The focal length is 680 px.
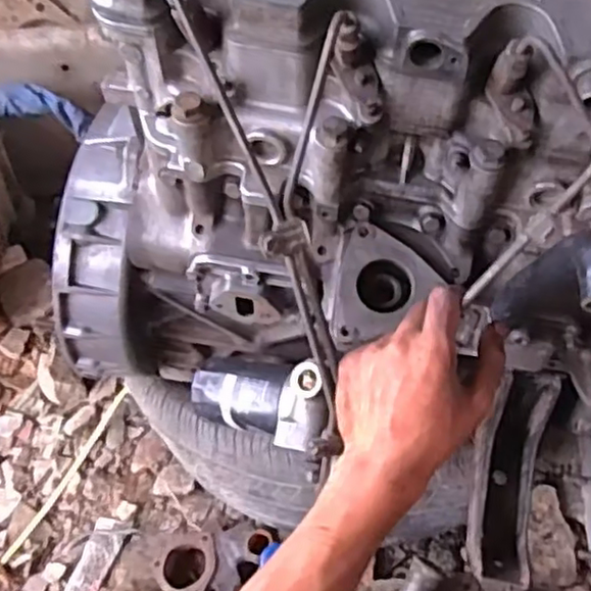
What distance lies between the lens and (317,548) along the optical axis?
0.39 meters

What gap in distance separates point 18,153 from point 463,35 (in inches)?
36.11

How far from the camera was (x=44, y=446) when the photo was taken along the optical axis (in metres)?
1.02

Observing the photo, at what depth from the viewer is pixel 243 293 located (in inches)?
23.40

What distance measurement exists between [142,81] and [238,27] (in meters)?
0.11

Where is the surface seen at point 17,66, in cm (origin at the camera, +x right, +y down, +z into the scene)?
(-44.2, -37.0, 112.3)

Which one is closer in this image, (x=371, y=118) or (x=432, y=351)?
(x=432, y=351)

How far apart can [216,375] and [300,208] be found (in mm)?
229

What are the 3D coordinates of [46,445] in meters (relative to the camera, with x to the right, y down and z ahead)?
(-0.349, 0.210, 1.022)

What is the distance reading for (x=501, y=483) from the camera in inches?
29.25

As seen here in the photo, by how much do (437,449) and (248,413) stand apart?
28.2cm

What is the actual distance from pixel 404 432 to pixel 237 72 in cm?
28.1

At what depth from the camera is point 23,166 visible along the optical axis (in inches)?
46.00

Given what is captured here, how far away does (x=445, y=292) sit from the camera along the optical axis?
1.432ft

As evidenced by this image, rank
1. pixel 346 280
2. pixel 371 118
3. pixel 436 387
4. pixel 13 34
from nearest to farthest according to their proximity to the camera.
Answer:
pixel 436 387 < pixel 371 118 < pixel 346 280 < pixel 13 34

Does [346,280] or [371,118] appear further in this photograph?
[346,280]

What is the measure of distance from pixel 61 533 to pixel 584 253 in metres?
0.81

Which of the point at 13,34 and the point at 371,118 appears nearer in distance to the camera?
the point at 371,118

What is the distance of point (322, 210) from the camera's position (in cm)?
55.1

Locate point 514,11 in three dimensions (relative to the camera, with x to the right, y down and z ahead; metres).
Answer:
(0.149, -0.192, 0.439)

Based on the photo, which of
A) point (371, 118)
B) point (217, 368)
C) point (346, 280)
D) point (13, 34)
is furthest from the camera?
point (13, 34)

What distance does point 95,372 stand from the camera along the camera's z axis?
30.86 inches

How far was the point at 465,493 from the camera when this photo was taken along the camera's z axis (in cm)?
77.4
